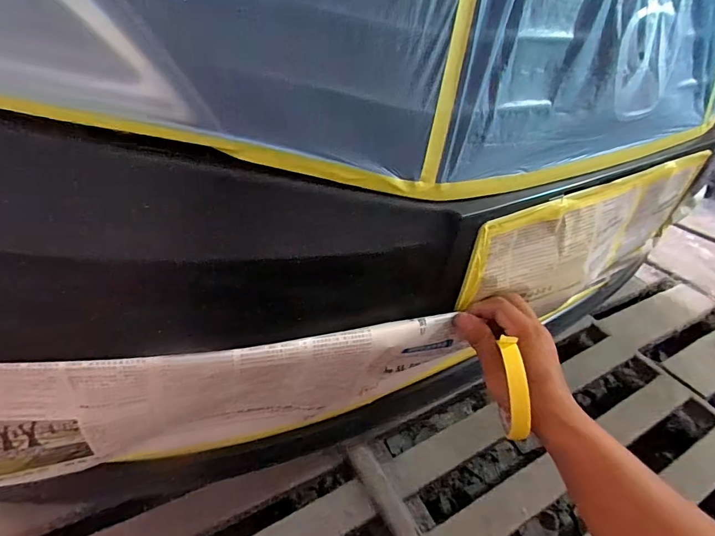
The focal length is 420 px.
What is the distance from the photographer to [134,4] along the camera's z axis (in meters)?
0.234

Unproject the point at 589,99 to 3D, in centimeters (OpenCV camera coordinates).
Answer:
(21.2, -15.4, 38.9)

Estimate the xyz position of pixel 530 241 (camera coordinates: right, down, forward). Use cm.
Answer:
(16.8, -2.6, 41.1)

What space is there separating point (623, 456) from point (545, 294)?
0.569 ft

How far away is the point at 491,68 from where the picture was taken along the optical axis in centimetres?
32.2

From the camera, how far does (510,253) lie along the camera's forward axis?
15.93 inches

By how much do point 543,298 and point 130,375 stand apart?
0.406 meters

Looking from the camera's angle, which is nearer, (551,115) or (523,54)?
(523,54)

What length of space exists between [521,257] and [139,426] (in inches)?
14.98

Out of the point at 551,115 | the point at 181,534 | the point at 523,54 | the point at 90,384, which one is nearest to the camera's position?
the point at 90,384

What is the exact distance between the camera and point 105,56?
0.791ft

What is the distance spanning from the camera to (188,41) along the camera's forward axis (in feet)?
0.805

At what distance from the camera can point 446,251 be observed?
0.369 metres

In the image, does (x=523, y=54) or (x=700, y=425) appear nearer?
(x=523, y=54)

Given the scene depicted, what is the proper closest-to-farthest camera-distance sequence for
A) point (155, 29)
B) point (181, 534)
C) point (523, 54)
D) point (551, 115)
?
point (155, 29), point (523, 54), point (551, 115), point (181, 534)

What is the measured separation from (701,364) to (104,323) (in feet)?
4.444

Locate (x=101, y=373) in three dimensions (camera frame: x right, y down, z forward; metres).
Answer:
(-0.186, 0.077, 0.296)

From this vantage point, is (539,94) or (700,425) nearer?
(539,94)

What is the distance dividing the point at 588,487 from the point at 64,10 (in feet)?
1.548

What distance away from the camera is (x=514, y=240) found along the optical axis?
39.8 cm

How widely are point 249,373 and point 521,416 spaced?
22.1 cm

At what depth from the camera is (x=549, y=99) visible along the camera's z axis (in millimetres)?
363

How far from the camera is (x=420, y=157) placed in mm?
321
